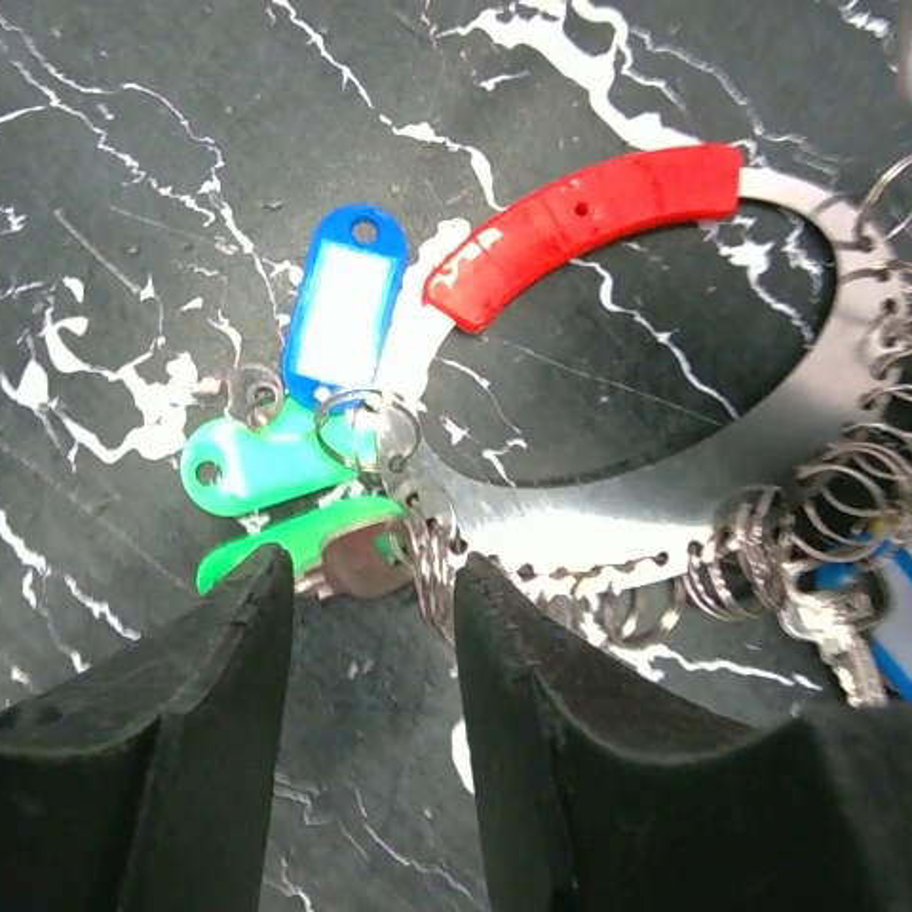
Sliding the red segment straight sideways in the image until it meets the blue tag at (360, 242), which direction would it travel: left or right? Answer in JSON.
Answer:
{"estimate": "left"}
Suppose the image is cut in two down the middle and only the right piece is saved. Is the red segment in the saved piece? Answer in JSON.
Answer:
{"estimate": "yes"}
